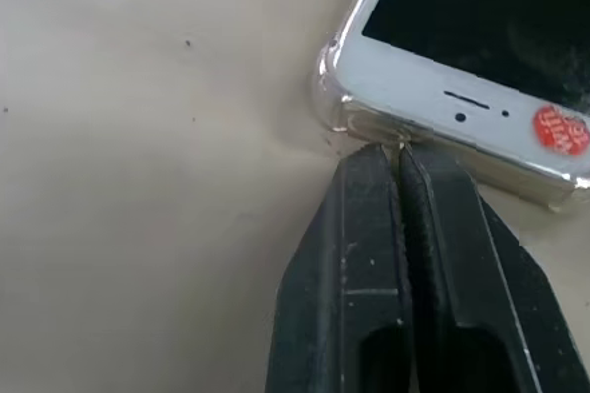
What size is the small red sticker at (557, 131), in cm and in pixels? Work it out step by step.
Physical size ≈ 1.1 cm
Opposite edges: (533, 120), (587, 145)
Size in pixels = sqrt((587 - 533)^2 + (145 - 120)^2) = 60 px
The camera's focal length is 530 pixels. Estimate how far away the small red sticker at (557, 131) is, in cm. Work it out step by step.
Distance = focal length * physical size / size in pixels = 530 * 1.1 / 60 = 9.7 cm
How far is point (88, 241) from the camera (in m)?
0.094
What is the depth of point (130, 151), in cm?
10.3
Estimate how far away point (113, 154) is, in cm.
10.2
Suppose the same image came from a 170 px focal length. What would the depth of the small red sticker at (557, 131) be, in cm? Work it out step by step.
Distance = focal length * physical size / size in pixels = 170 * 1.1 / 60 = 3.1 cm
